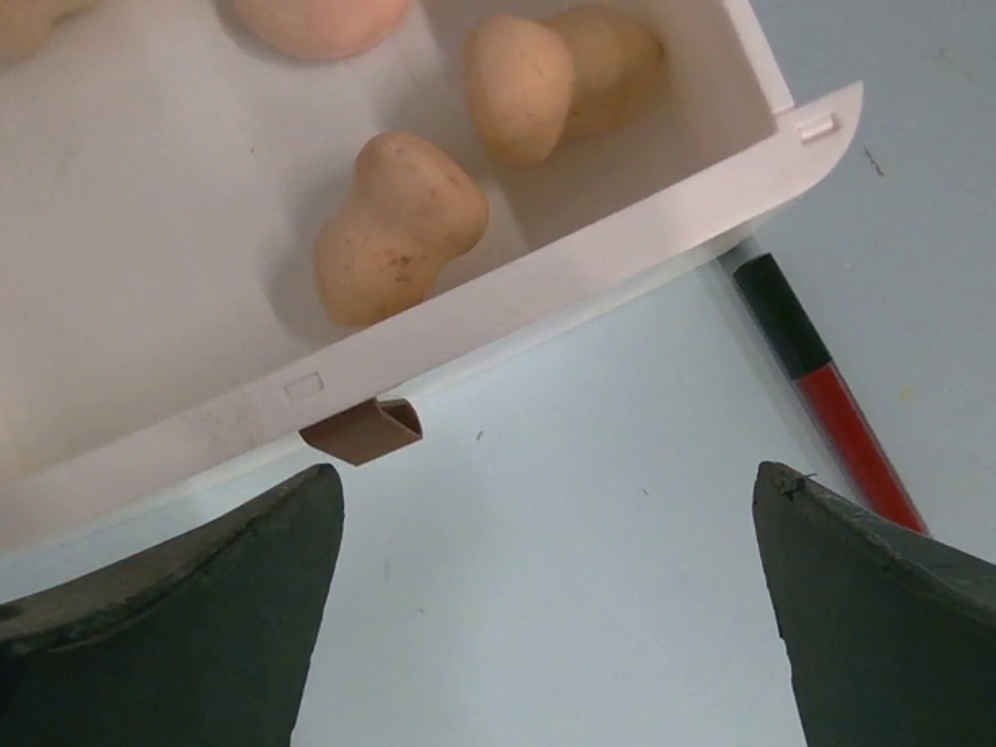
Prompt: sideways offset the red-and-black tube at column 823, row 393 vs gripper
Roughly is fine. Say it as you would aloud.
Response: right eight centimetres

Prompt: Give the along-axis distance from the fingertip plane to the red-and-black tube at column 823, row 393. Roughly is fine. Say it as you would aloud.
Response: six centimetres

